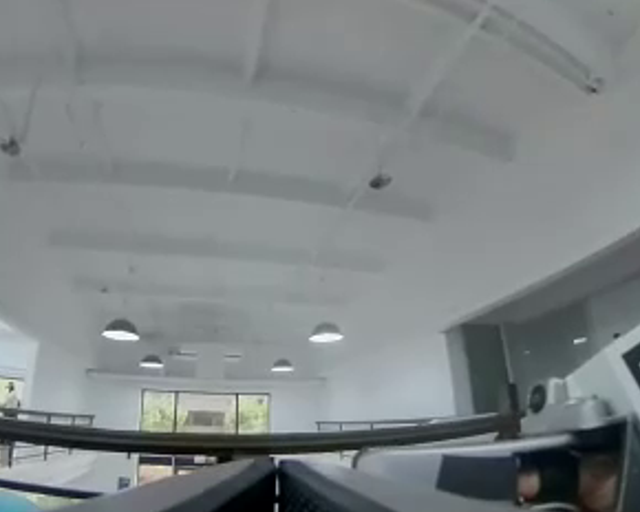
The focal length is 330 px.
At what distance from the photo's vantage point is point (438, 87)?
2.94 metres

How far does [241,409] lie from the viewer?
251.63 inches

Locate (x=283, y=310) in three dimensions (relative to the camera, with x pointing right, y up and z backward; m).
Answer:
(-0.748, -1.122, -6.830)

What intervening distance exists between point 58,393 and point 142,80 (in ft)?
19.40

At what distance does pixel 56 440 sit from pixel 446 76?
143.21 inches

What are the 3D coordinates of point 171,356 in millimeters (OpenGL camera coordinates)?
(-3168, -2126, -6444)

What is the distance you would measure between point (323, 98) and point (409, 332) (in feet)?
12.65

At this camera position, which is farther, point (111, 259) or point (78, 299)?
point (78, 299)

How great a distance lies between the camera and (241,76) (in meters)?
2.72

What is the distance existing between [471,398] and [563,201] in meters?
2.99

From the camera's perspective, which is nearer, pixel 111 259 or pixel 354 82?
pixel 354 82

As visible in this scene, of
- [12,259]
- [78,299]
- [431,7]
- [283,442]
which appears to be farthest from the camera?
[78,299]

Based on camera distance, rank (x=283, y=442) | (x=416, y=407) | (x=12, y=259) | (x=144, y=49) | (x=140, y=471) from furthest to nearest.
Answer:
(x=140, y=471) > (x=416, y=407) > (x=12, y=259) > (x=144, y=49) > (x=283, y=442)

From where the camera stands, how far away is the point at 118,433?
0.92 metres

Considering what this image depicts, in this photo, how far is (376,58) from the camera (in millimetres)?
2684

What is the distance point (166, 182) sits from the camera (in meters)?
3.73

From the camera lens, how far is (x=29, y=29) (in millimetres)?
1826

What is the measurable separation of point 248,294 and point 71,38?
16.441 ft

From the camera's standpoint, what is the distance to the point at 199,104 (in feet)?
9.75

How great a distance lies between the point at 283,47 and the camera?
2520 millimetres

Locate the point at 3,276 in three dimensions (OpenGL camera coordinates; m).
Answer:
(-4.143, -0.161, -3.256)

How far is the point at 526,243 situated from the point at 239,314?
531.5cm

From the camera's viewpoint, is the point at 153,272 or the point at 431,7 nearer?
the point at 431,7
